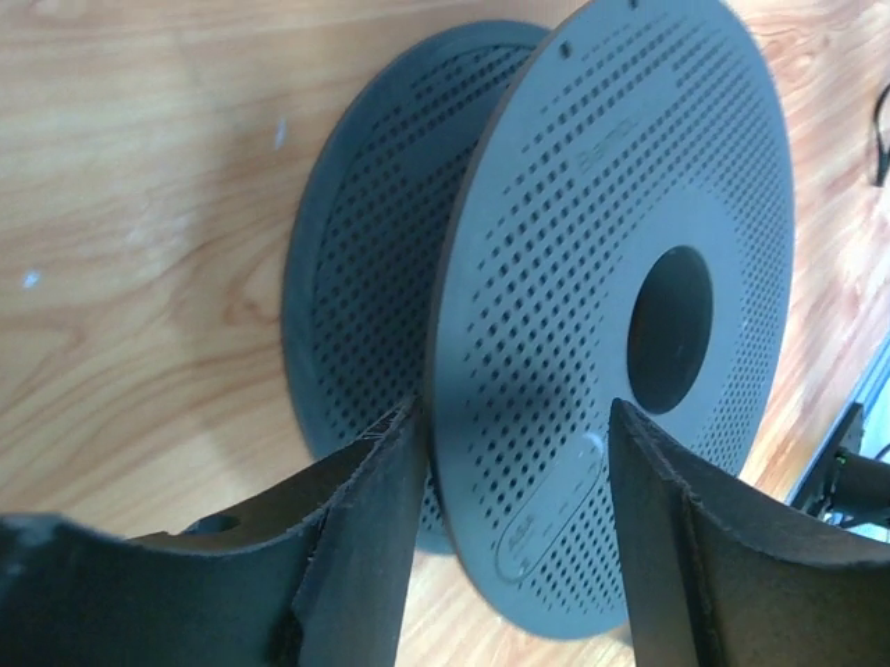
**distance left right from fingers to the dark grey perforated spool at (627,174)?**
Best guess: 28 millimetres right.

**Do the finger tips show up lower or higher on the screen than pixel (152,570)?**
The finger tips are higher in the frame.

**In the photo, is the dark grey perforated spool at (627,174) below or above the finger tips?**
In the photo, the dark grey perforated spool at (627,174) is above the finger tips.

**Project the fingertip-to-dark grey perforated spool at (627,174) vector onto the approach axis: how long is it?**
The dark grey perforated spool at (627,174) is 51 millimetres ahead.

